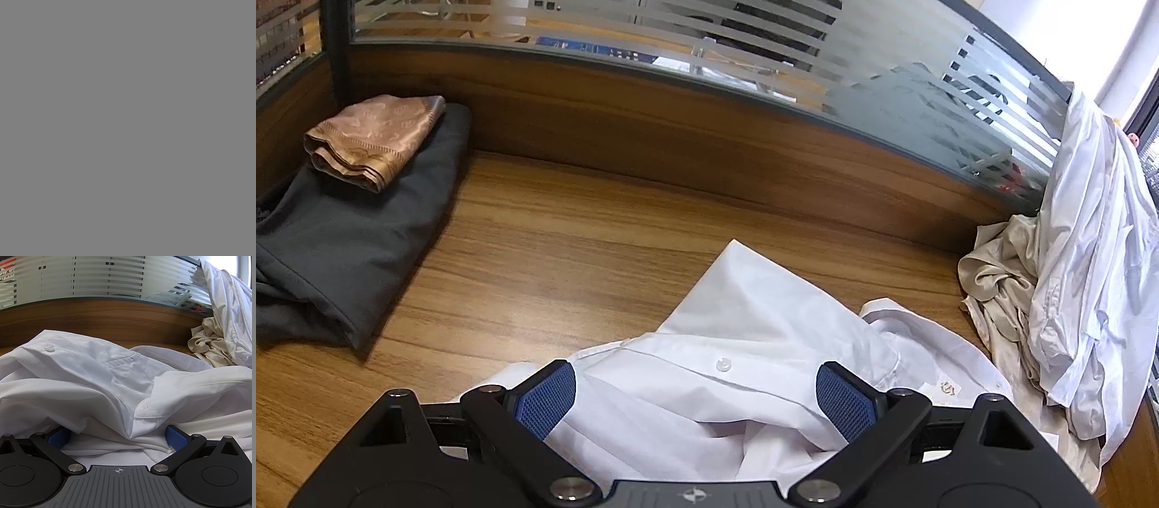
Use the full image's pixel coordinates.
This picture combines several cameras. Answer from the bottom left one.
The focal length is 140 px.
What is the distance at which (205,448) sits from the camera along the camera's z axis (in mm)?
75

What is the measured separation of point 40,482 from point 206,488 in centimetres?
6.6

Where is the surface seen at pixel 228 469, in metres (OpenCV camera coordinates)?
(0.048, 0.039, 0.044)

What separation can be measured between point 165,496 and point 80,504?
3.0 cm

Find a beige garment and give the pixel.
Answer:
(209, 345)

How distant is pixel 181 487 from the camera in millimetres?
41

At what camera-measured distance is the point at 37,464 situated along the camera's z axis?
0.162 feet

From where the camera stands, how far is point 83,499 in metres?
0.035

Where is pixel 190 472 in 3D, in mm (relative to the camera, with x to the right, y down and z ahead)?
(28, 39, 49)

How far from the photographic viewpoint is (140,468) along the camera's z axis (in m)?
0.055

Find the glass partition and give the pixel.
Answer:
(90,277)

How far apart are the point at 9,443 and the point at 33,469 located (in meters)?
0.035

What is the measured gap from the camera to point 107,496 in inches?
1.51

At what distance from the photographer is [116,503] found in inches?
1.38

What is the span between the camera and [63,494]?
0.036m

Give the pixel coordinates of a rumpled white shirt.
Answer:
[85,380]
